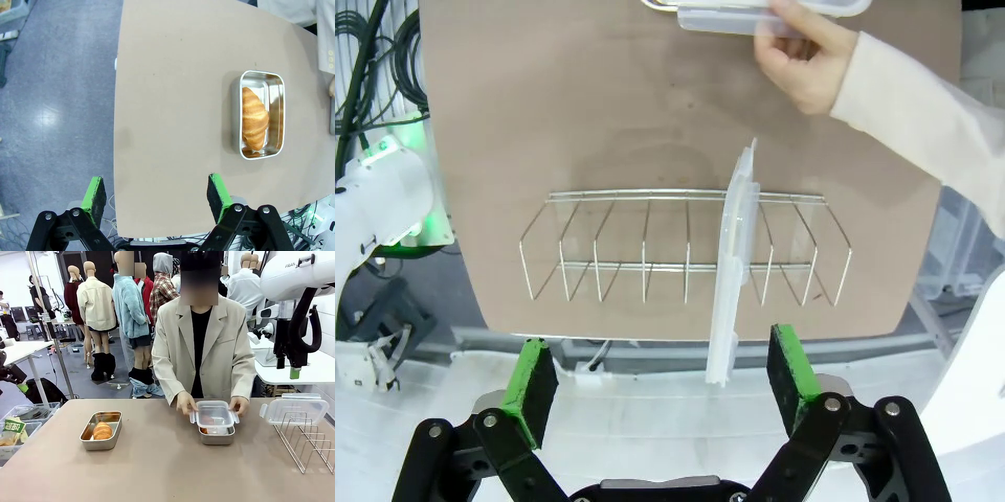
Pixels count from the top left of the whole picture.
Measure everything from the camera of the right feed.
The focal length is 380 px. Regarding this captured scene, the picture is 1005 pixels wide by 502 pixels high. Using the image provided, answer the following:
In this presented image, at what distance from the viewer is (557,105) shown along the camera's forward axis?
35.6cm

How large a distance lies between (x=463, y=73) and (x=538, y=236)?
21.1 cm

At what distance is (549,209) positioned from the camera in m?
0.412

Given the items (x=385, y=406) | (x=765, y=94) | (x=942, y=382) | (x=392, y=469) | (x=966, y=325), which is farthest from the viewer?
(x=385, y=406)

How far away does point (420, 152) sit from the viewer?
524 mm

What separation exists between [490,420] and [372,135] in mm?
694

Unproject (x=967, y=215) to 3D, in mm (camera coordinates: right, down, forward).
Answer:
(1210, -176, 1232)

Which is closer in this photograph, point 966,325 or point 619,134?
point 619,134

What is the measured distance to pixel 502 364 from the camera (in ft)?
5.856

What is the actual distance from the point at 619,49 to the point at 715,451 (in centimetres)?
145.4

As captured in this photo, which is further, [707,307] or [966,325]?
[966,325]

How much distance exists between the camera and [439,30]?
1.020 ft

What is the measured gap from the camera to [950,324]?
1.523 metres

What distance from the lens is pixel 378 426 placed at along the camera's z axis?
1434 mm

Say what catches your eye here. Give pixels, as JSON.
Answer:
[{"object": "wire rack", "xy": [649, 251]}]

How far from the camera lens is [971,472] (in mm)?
1075

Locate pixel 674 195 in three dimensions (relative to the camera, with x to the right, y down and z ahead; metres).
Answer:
(0.000, -0.065, 0.396)

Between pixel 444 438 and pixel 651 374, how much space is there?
1717 millimetres
